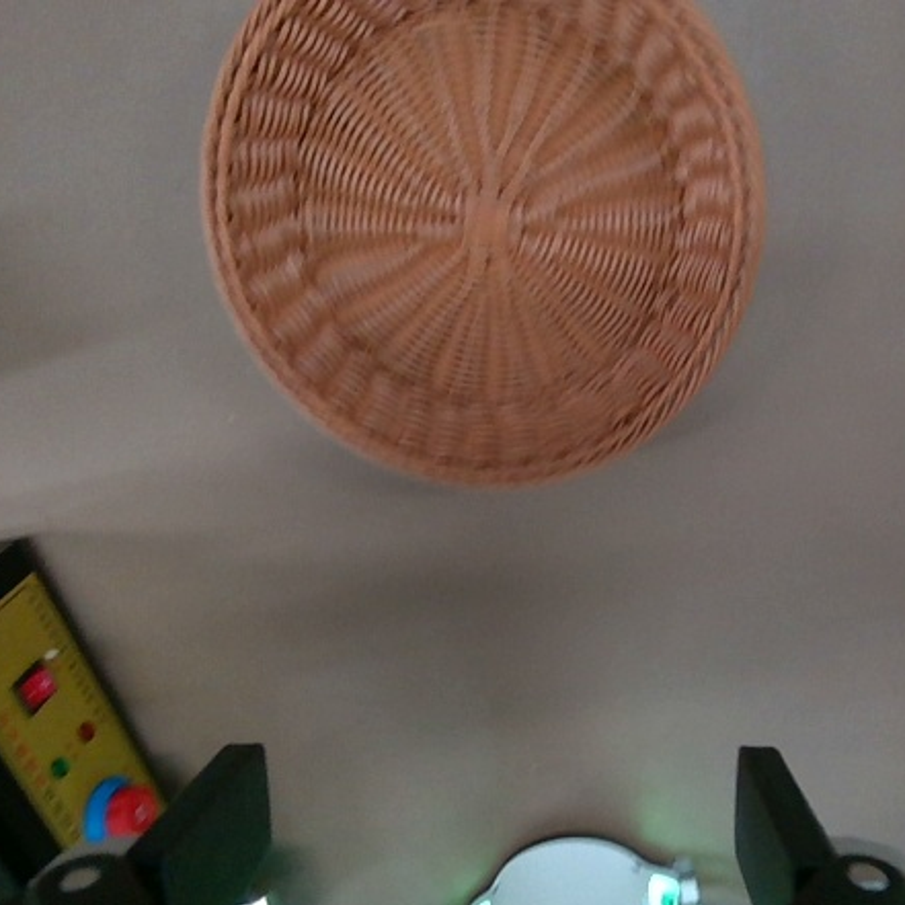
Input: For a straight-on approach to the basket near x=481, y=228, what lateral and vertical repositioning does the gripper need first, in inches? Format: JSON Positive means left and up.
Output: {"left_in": 1.4, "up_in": 6.3}
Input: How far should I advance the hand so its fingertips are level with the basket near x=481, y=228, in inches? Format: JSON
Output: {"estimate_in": 12.9}
